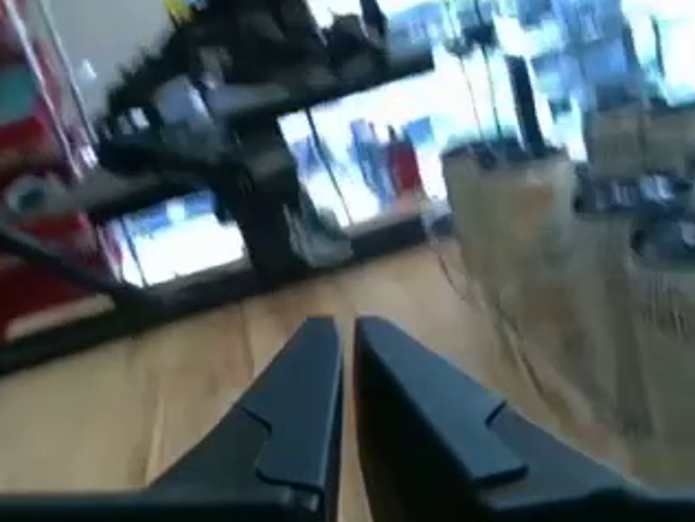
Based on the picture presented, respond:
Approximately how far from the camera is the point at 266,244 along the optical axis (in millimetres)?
768

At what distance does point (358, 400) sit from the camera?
9.8cm

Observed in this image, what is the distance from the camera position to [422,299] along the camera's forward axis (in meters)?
0.670

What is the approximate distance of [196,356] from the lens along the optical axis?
678 millimetres

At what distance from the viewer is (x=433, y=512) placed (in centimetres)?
6.9

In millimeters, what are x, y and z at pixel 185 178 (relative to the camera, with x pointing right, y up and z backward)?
(-183, 93, -782)

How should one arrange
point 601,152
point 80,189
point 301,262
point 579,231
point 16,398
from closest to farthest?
point 579,231
point 601,152
point 16,398
point 301,262
point 80,189

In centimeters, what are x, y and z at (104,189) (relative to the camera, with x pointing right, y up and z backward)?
(-45.7, 13.3, -129.1)

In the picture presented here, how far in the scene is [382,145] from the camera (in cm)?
339.8

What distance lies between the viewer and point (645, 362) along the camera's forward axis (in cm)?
29.6

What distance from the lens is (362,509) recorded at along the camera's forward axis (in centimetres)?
42.7

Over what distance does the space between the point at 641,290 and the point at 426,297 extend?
0.391 metres

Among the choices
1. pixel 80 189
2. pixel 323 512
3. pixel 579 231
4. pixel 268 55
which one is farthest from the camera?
pixel 80 189

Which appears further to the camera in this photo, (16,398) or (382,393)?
(16,398)

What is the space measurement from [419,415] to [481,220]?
38.8 centimetres

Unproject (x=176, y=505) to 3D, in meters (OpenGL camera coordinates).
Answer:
(-0.009, -0.012, -0.035)

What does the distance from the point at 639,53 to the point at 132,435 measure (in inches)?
127.74

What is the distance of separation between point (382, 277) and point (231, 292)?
0.170 m

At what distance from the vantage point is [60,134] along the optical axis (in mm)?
2434

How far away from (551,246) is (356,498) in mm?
191

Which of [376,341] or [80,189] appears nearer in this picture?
[376,341]

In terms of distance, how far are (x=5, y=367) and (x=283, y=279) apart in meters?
0.318
